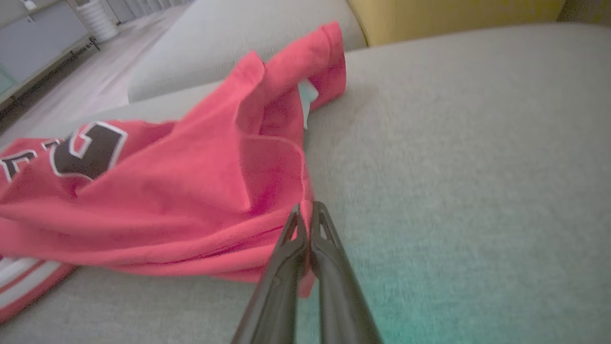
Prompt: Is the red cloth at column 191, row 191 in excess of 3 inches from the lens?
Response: Yes

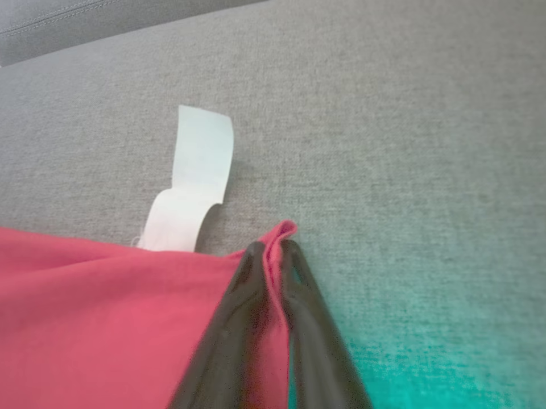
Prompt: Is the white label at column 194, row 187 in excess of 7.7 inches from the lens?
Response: No

